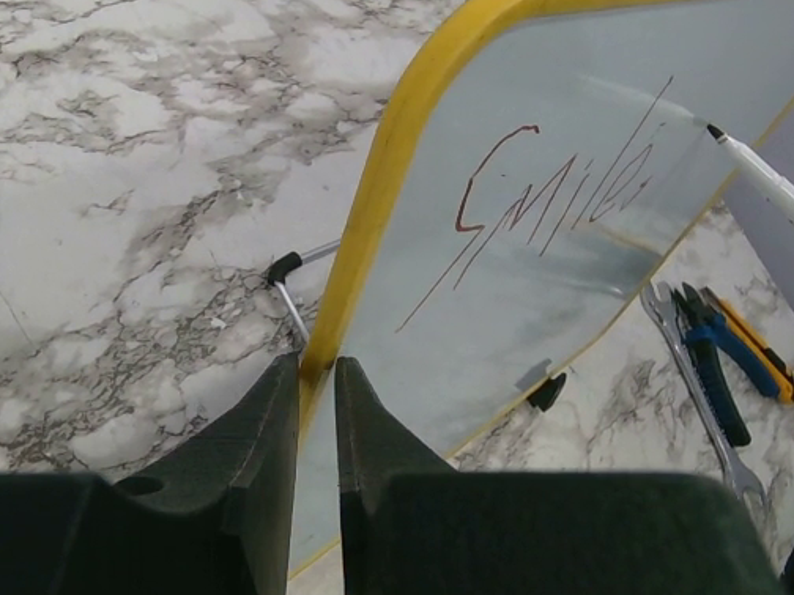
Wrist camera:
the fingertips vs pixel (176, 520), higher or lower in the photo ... higher
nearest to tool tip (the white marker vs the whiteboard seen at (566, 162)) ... the whiteboard
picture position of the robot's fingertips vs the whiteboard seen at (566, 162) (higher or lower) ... lower
